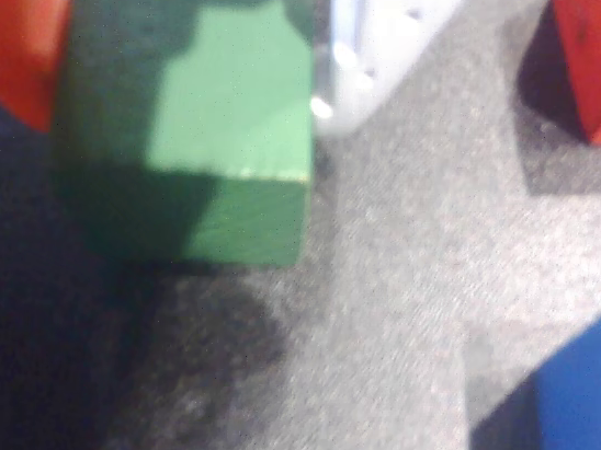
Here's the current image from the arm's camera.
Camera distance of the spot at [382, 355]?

3.9 inches

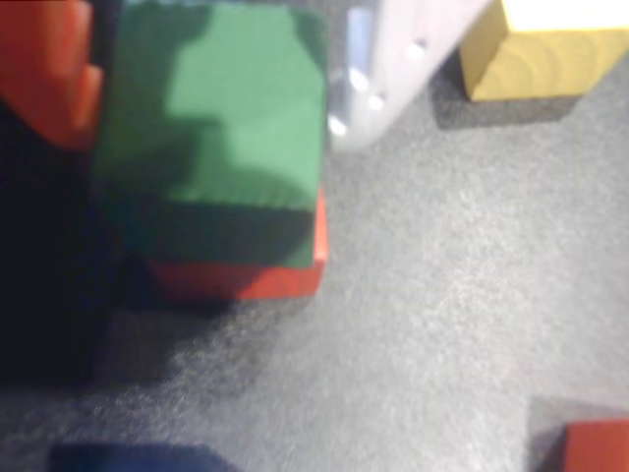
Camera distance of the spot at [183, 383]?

5.8 inches

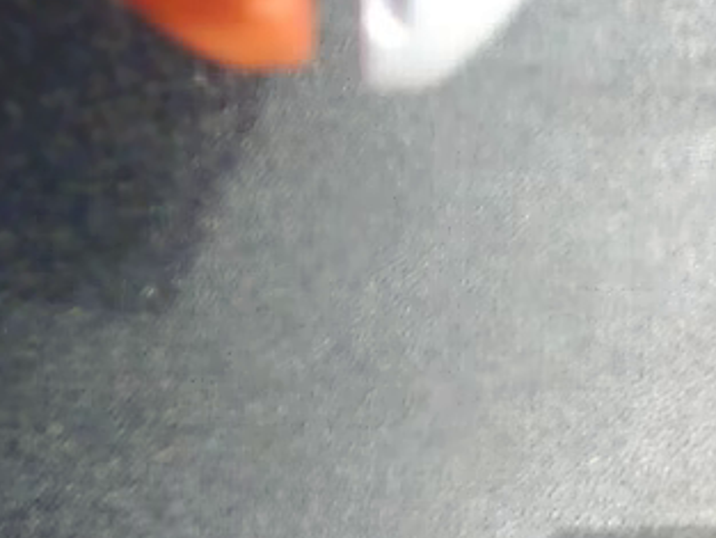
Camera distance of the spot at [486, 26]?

4.5 inches

